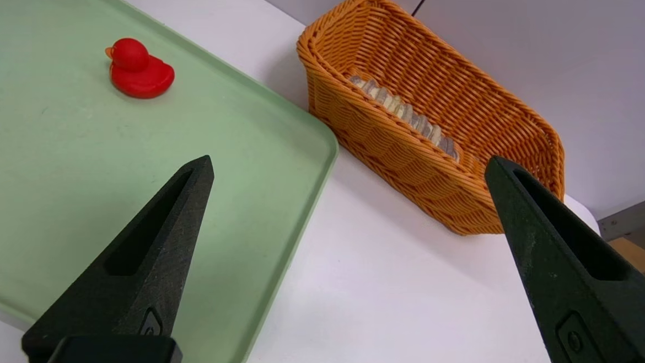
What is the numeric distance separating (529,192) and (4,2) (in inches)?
16.53

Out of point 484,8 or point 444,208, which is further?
point 484,8

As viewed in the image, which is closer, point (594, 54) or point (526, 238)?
point (526, 238)

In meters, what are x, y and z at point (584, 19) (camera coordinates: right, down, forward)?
(0.272, -0.168, 0.372)

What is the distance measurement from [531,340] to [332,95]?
30.6 centimetres

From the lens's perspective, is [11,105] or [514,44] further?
[514,44]

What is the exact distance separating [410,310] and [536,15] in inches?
13.21

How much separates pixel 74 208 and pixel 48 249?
0.103 ft

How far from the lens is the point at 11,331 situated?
196 mm

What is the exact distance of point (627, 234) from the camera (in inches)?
31.15

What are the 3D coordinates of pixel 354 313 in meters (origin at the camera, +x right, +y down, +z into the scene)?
(0.025, 0.107, 0.288)

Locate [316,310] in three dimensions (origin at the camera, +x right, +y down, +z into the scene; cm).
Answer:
(-0.5, 10.0, 27.7)

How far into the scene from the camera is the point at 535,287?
0.09 meters

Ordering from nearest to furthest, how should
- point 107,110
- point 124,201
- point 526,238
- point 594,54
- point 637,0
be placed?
point 526,238, point 124,201, point 107,110, point 637,0, point 594,54

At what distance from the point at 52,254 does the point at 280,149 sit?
0.20 metres

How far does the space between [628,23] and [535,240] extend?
0.41 meters

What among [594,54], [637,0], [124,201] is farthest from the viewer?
[594,54]

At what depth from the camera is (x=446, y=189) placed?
0.33m

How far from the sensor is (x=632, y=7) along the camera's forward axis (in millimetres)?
353

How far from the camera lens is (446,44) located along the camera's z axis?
42.2cm

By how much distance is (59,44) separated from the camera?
11.94 inches

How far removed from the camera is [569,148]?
483 millimetres

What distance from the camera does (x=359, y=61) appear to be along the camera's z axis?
454 millimetres
